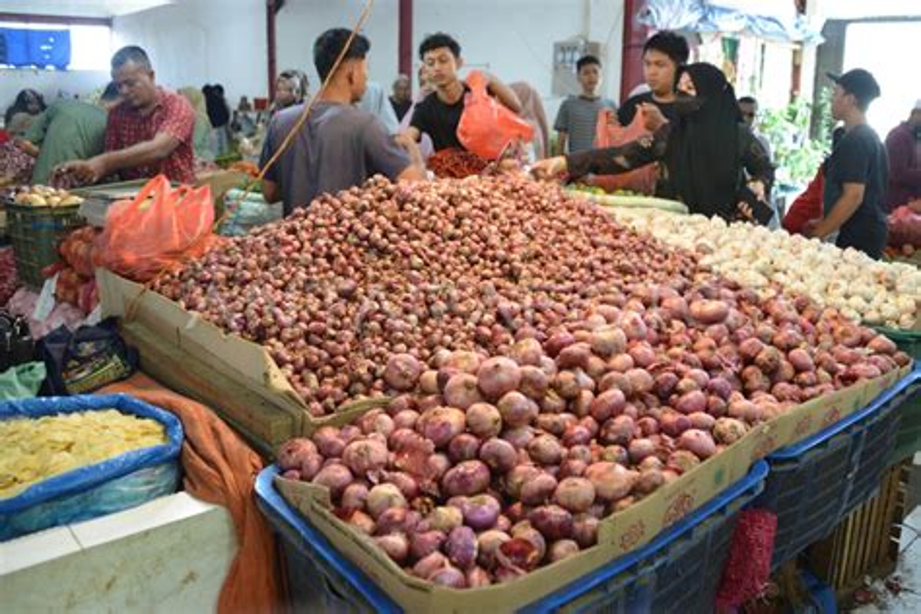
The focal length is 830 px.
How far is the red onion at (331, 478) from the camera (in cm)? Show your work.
Edges: (345, 466), (325, 488)
Actual size ~ 6.1 cm
Apparent size = sqrt((345 - 325)**2 + (488 - 466)**2) = 30 px
Depth = focal length * actual size / apparent size = 830 * 6.1 / 30 = 168.8 cm
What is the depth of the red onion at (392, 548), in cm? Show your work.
Edges: (374, 540), (408, 541)
Actual size ~ 6.2 cm
Apparent size = sqrt((408 - 374)**2 + (541 - 540)**2) = 34 px
Depth = focal length * actual size / apparent size = 830 * 6.2 / 34 = 151.4 cm
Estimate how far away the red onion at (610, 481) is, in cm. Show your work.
Edges: (585, 473), (635, 473)
Actual size ~ 9.9 cm
Apparent size = 635 - 585 = 50 px
Depth = focal length * actual size / apparent size = 830 * 9.9 / 50 = 164.3 cm
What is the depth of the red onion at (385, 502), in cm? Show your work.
Edges: (366, 506), (402, 491)
Actual size ~ 7.5 cm
Apparent size = sqrt((402 - 366)**2 + (506 - 491)**2) = 39 px
Depth = focal length * actual size / apparent size = 830 * 7.5 / 39 = 159.6 cm
